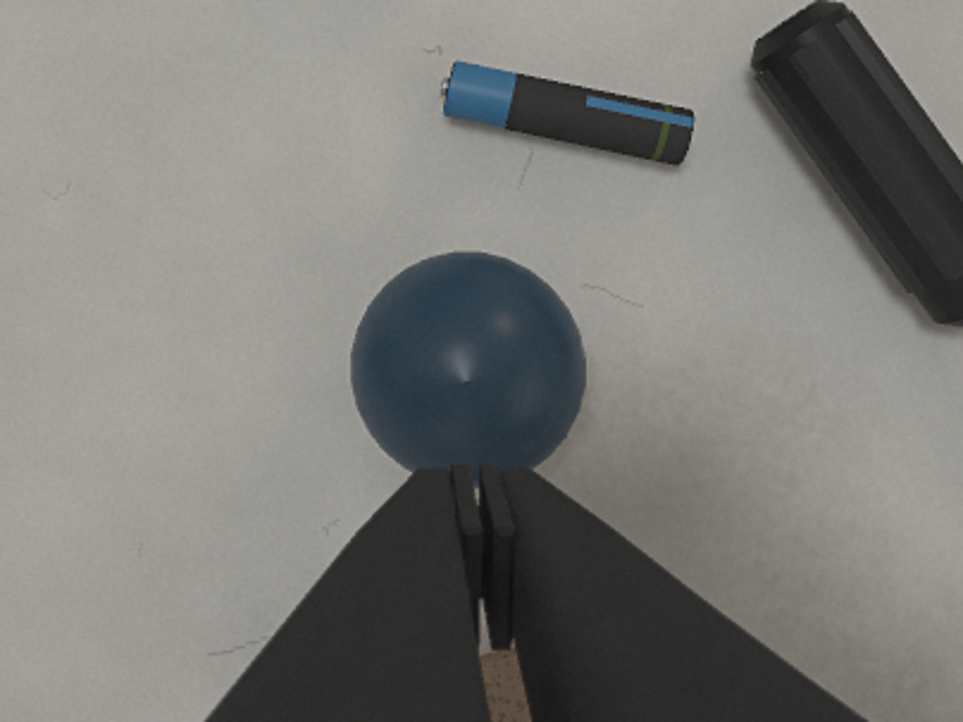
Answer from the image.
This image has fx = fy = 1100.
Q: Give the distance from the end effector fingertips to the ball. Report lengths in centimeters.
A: 5.9 centimetres
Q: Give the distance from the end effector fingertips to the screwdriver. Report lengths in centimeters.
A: 11.3 centimetres
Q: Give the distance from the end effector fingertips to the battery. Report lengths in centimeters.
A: 10.2 centimetres
